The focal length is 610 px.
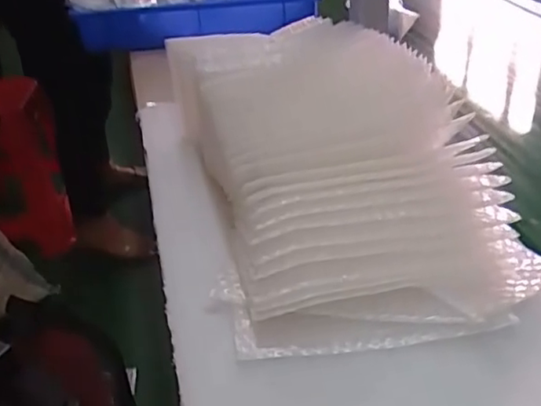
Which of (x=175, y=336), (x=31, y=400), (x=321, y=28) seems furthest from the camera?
(x=321, y=28)

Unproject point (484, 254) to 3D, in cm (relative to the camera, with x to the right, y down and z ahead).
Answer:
(17.0, 4.1, 49.0)

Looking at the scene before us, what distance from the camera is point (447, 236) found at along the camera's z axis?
48.8cm

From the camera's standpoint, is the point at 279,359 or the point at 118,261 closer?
the point at 279,359

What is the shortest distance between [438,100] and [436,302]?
0.181 meters

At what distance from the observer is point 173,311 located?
51.4 cm

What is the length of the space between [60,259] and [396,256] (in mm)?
1433

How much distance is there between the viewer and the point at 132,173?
2.063 metres

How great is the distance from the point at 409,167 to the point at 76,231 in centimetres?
151.9

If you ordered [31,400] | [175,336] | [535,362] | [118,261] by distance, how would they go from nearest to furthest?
[535,362] < [175,336] < [31,400] < [118,261]

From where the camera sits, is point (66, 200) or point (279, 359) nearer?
point (279, 359)

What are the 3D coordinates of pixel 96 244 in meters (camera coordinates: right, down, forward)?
(-0.504, 0.121, 1.771)

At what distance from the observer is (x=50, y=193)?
1.828 meters

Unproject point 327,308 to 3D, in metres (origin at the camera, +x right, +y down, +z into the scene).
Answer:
(0.044, 0.081, 0.476)

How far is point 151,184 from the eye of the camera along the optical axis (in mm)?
700

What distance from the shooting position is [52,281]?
1700mm

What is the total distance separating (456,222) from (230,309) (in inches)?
7.68

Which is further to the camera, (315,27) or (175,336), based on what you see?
(315,27)

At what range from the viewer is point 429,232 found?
19.19 inches

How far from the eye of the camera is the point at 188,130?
710 mm

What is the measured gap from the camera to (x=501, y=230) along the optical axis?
1.662 ft

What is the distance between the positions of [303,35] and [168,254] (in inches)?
11.84

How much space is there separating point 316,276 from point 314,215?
49 millimetres
